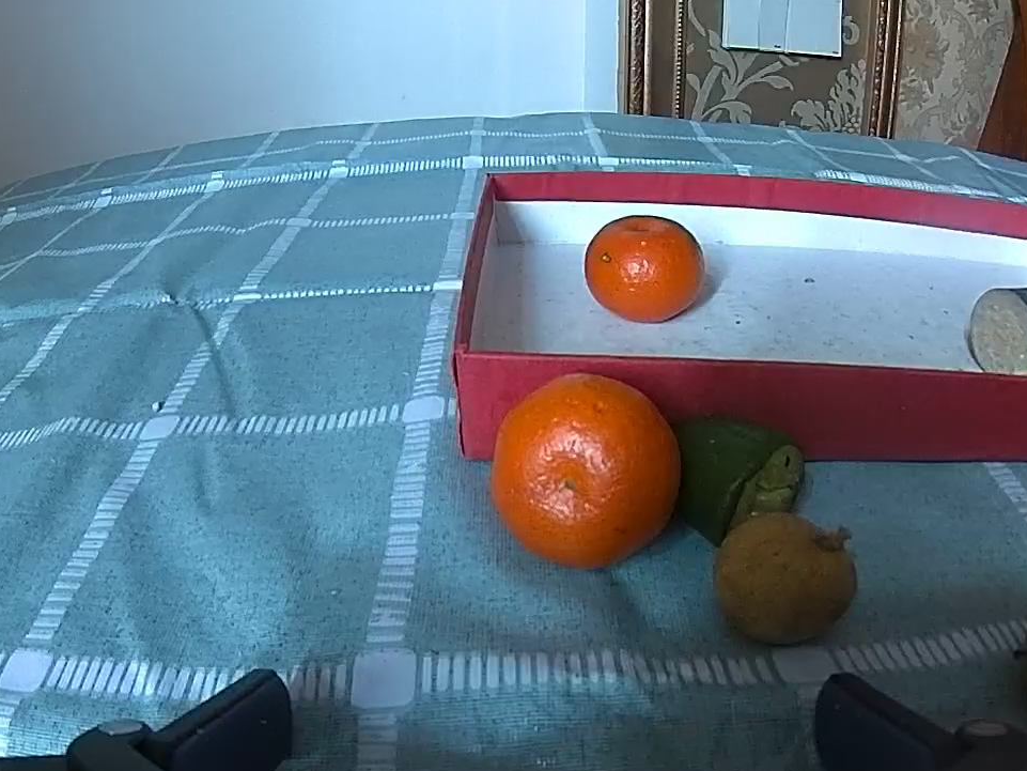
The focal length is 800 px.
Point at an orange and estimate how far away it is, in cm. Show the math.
Position in the image: (585, 455)
Edge pixels: (570, 565), (601, 377)
Size in the image = √((601 - 570)² + (565 - 377)²) = 191 px
Real size ≈ 4.3 cm
Depth = focal length · real size / size in the image = 800 · 4.3 / 191 = 18.0 cm
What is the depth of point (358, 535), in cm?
19.7
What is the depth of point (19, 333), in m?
0.30
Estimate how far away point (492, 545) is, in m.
0.19
